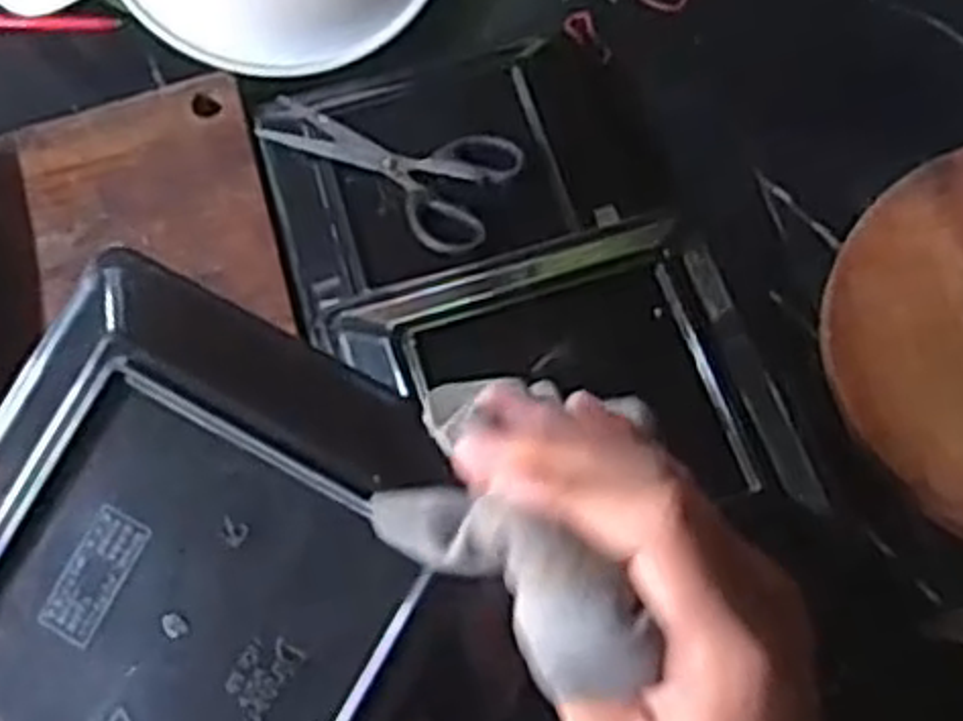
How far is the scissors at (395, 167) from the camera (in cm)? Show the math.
Opposite edges: (254, 127), (522, 171)
Physical span across the line of sight ≈ 15.5 cm
Span in the image = sqrt((522 - 254)^2 + (171 - 127)^2) = 272 px
Focal length ≈ 1200 px
Depth = focal length * physical span / span in the image = 1200 * 15.5 / 272 = 68.4 cm
